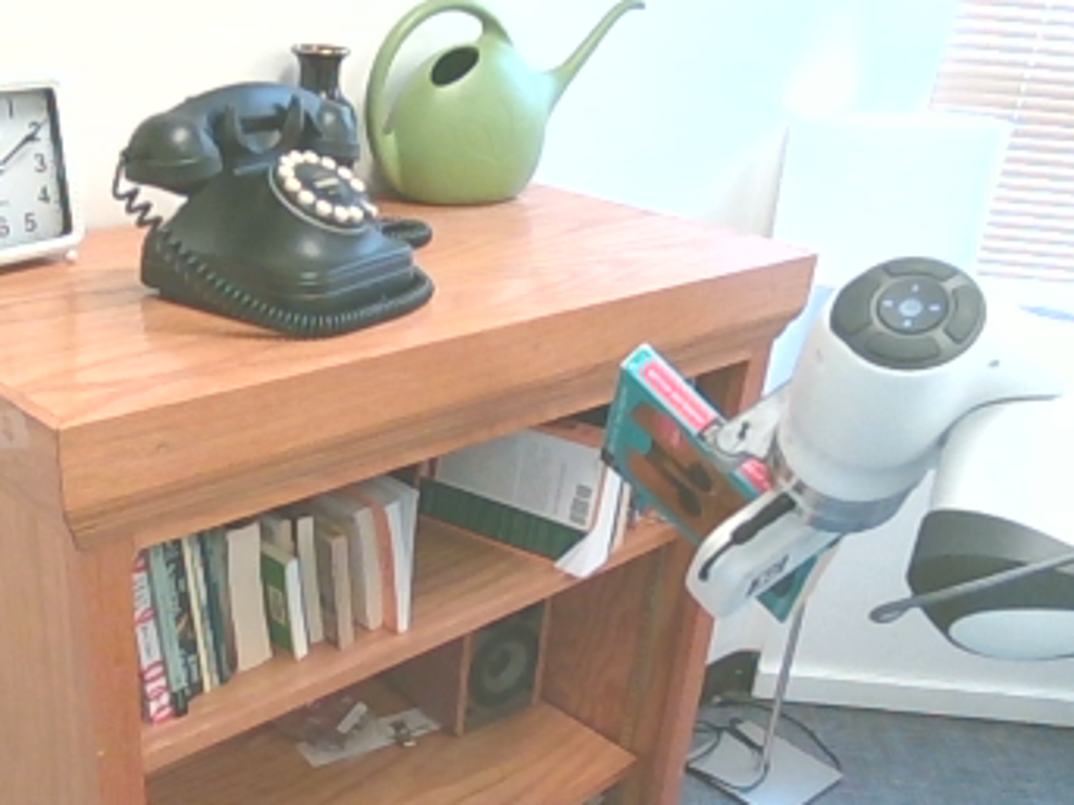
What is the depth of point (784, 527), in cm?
76.5
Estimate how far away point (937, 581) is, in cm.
61.5
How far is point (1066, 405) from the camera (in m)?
0.616
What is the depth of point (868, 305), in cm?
62.1
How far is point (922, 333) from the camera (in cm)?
60.6
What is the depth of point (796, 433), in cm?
70.5
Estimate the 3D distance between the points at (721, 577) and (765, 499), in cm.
5.5
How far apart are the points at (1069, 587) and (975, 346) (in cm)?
12.1
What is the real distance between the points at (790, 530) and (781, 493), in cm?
2.6
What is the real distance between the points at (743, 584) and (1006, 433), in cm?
19.0
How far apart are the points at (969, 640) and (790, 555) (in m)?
0.179
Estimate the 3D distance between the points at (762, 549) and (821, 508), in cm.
4.4
